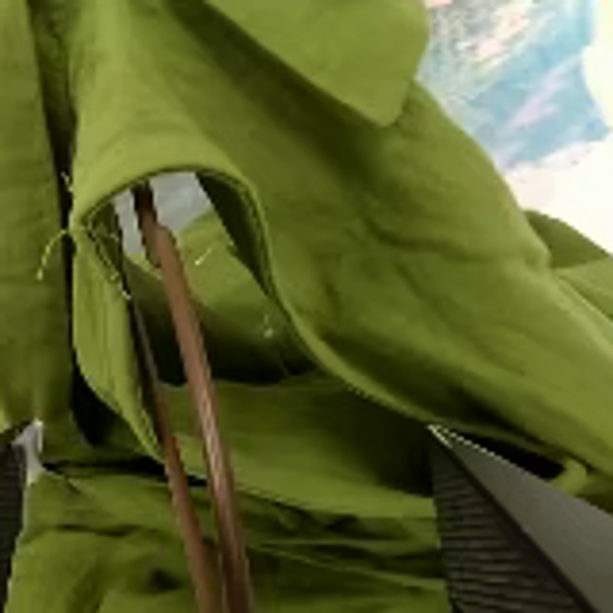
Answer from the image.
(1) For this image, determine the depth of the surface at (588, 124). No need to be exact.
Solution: 58 cm
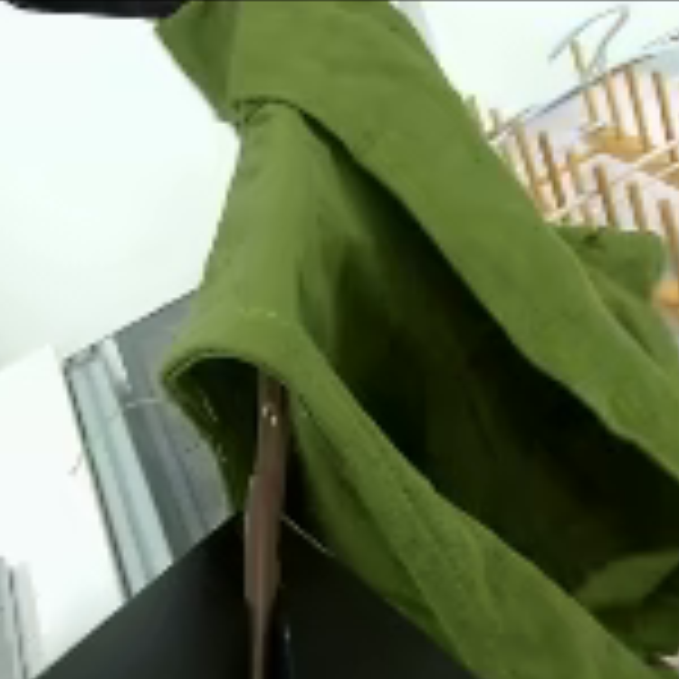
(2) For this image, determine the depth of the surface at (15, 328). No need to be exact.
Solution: 116 cm
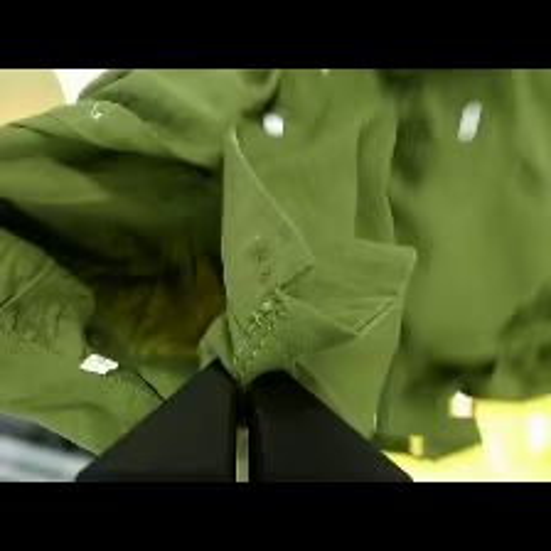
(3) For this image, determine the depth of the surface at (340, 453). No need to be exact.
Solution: 10 cm
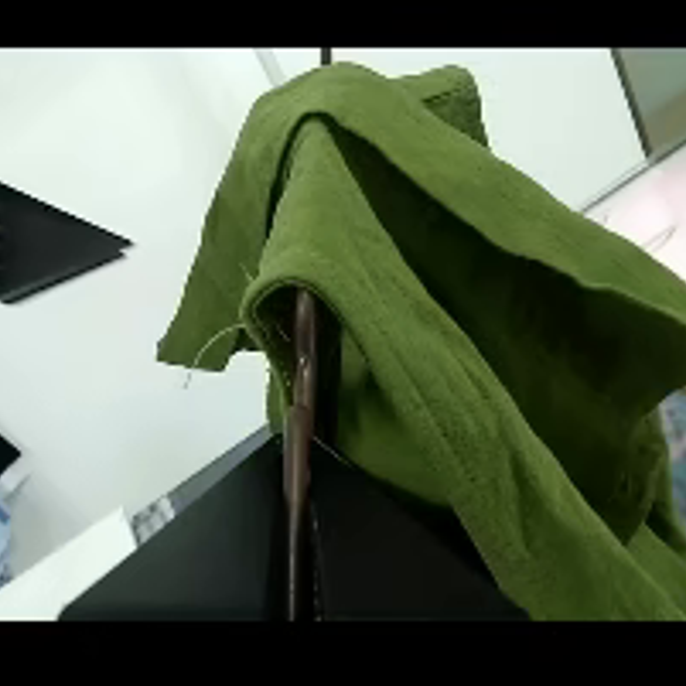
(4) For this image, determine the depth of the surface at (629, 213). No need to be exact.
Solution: 114 cm
